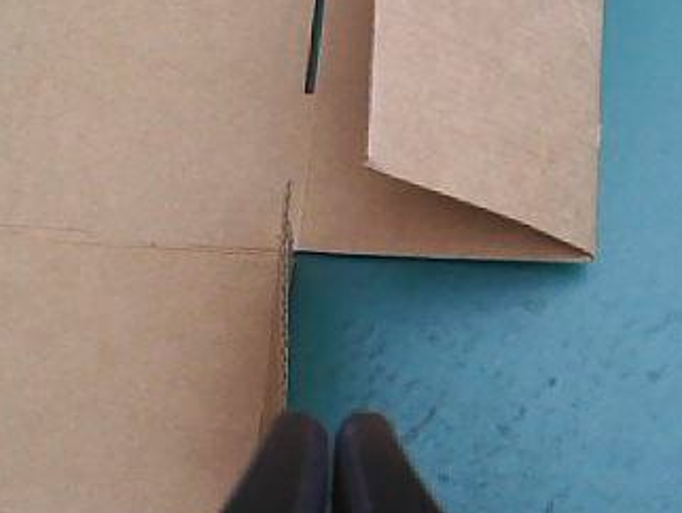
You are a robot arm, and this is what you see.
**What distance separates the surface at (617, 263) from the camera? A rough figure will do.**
0.36 metres.

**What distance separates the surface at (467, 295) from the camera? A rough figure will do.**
0.36 metres.

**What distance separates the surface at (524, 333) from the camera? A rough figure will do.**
0.35 metres.

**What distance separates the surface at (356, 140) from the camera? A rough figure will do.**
0.38 metres.

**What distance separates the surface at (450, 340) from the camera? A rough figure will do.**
0.36 metres.

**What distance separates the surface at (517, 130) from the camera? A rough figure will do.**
0.32 metres.

